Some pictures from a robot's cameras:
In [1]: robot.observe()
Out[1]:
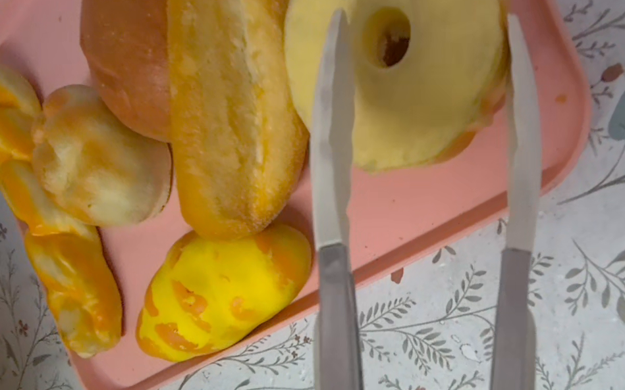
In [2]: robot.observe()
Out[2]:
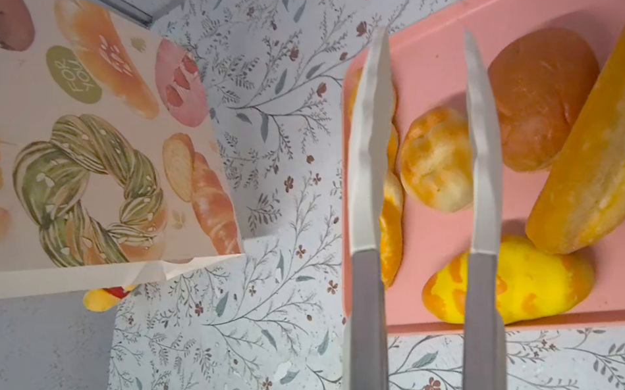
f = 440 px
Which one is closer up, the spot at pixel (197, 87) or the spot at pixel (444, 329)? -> spot at pixel (444, 329)
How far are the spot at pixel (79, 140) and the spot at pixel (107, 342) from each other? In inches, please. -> 21.3
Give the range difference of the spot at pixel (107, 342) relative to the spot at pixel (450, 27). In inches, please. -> 17.0
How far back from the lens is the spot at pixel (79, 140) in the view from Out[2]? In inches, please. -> 15.7
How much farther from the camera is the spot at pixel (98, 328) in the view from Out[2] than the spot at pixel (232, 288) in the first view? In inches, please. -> 23.3
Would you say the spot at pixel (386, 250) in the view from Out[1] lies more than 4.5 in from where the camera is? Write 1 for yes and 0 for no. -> 1
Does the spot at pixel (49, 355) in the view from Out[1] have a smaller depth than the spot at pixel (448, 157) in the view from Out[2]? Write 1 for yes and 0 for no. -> 0
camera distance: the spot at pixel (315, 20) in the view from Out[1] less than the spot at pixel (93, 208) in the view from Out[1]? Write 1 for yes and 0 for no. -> 1
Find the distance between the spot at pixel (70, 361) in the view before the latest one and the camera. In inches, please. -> 15.5
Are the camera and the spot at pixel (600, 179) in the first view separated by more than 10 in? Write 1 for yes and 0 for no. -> 0
